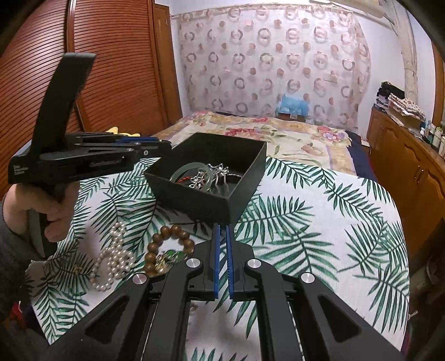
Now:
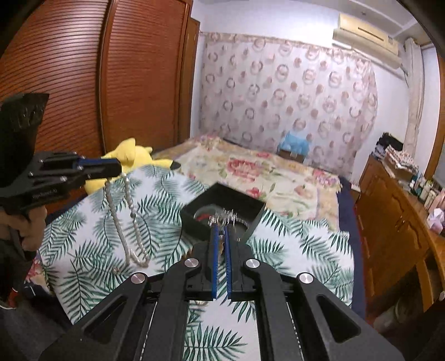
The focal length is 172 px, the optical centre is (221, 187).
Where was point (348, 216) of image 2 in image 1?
[365, 170]
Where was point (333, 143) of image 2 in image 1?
[332, 99]
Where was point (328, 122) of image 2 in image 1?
[322, 78]
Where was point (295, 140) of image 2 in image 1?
[292, 102]
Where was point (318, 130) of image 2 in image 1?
[314, 89]
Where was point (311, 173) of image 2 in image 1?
[316, 131]
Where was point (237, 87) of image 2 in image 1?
[220, 60]
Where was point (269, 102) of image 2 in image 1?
[257, 69]
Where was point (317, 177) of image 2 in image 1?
[323, 134]
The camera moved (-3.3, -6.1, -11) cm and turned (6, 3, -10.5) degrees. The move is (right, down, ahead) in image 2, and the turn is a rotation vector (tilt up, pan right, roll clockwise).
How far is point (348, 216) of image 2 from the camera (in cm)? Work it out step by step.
Same point in image 1: (365, 170)
Lens distortion: too large to triangulate
Estimated depth ~ 86.7 cm
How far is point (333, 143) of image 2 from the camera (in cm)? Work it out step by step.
Same point in image 1: (332, 99)
Lens distortion: too large to triangulate
Estimated depth ~ 167.8 cm
